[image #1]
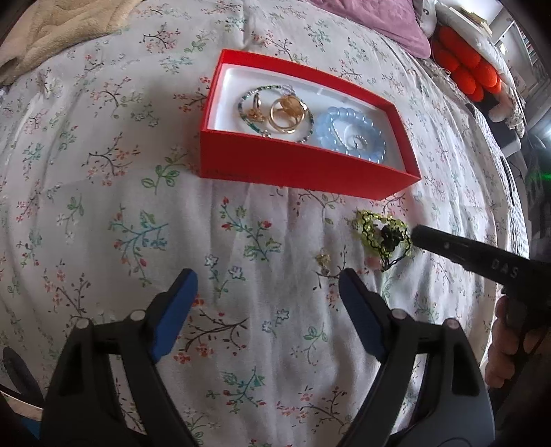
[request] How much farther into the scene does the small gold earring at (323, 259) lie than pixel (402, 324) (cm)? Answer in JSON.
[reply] {"value_cm": 9.7}
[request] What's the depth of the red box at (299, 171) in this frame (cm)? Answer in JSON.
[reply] {"value_cm": 14.6}
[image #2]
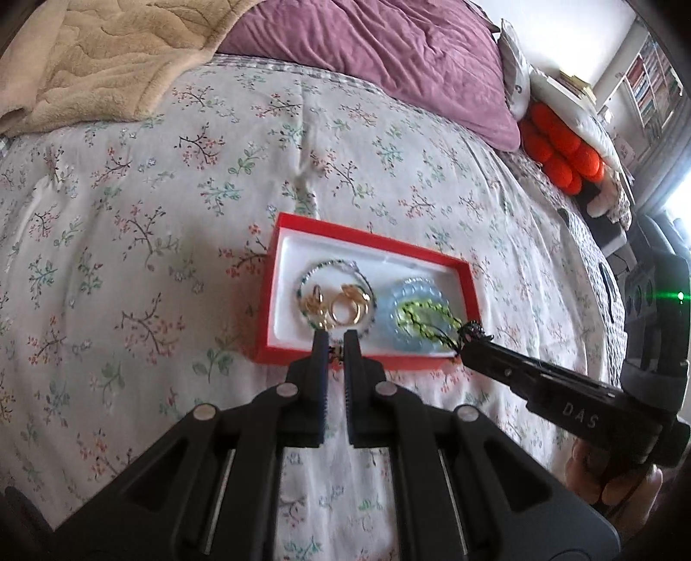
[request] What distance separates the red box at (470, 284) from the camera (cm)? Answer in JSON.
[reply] {"value_cm": 22.4}
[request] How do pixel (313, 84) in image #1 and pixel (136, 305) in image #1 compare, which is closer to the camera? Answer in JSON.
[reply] {"value": "pixel (136, 305) in image #1"}
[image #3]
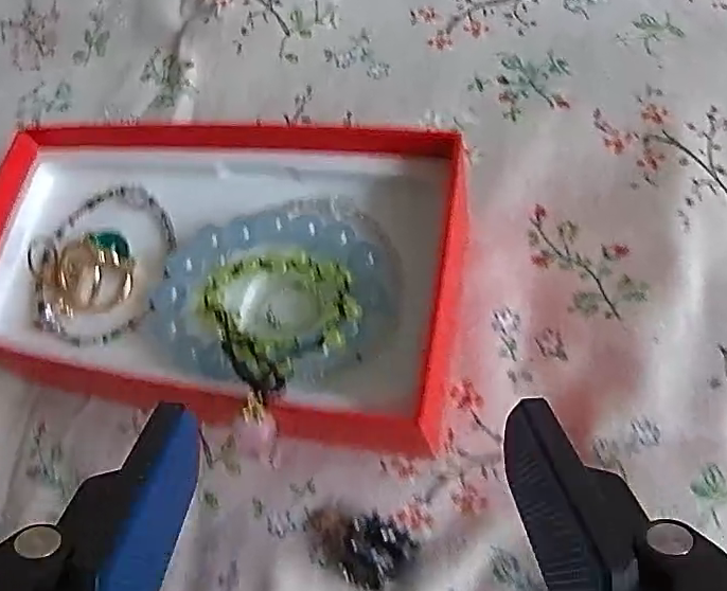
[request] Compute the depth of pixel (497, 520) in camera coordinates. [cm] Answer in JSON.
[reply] {"value_cm": 19.9}
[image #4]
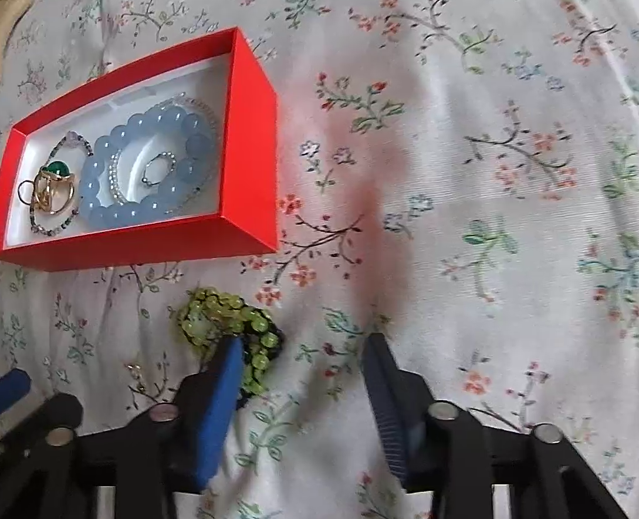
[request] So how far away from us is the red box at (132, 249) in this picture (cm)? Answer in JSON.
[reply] {"value_cm": 15.0}
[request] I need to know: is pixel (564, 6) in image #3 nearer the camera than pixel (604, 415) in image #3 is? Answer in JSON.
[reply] {"value": false}
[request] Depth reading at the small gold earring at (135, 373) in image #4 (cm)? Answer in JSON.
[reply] {"value_cm": 17.1}
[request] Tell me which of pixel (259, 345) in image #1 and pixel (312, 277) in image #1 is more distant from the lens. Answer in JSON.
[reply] {"value": "pixel (312, 277) in image #1"}
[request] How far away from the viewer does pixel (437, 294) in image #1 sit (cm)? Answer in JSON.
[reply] {"value_cm": 17.5}
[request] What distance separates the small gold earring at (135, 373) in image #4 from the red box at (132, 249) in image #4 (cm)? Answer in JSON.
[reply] {"value_cm": 7.1}
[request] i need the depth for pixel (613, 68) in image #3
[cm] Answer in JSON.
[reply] {"value_cm": 24.7}
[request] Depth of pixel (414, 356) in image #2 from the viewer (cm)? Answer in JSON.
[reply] {"value_cm": 16.4}
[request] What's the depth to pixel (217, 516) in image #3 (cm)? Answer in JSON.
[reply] {"value_cm": 21.4}
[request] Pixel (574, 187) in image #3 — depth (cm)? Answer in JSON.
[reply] {"value_cm": 23.7}
